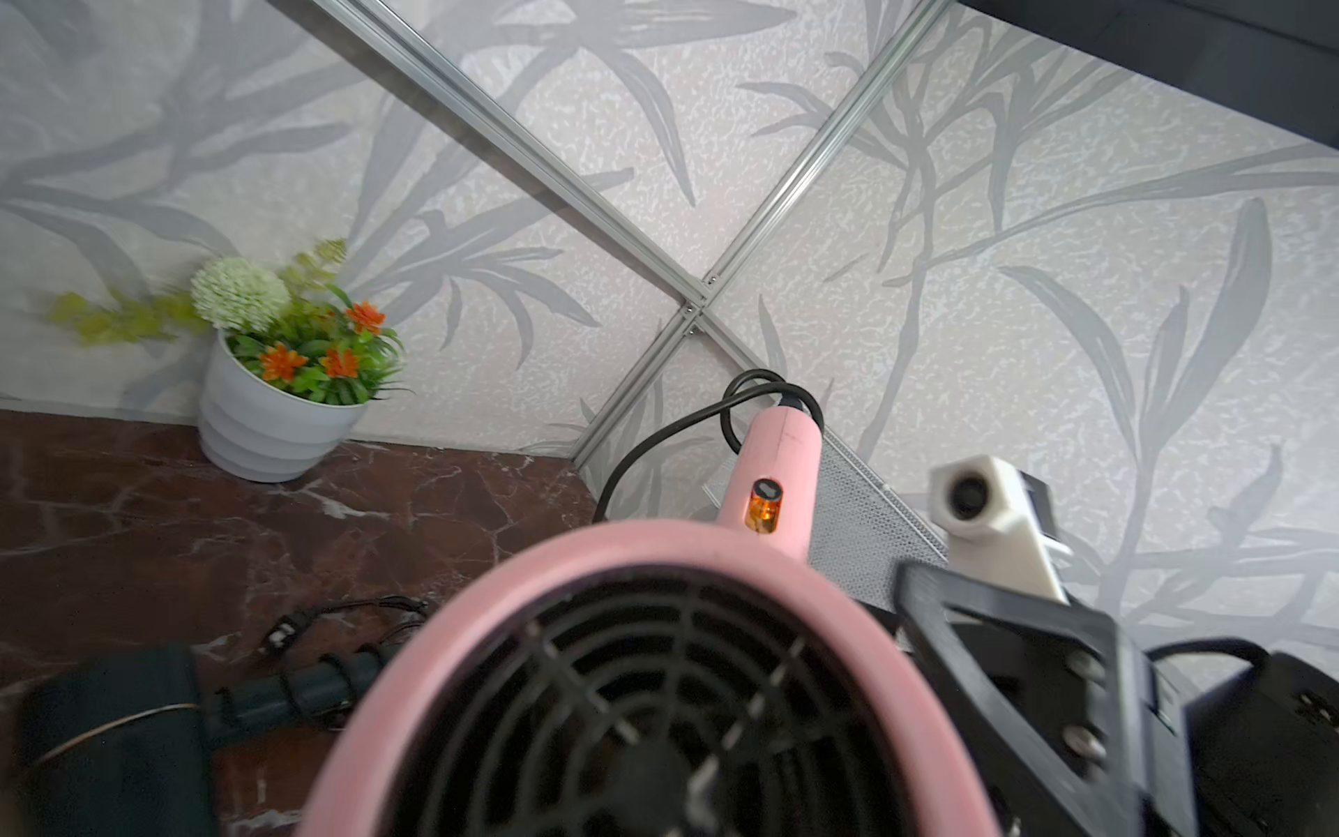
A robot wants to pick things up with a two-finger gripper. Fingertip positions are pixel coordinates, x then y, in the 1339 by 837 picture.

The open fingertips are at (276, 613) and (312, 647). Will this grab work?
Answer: Yes

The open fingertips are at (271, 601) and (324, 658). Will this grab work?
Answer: Yes

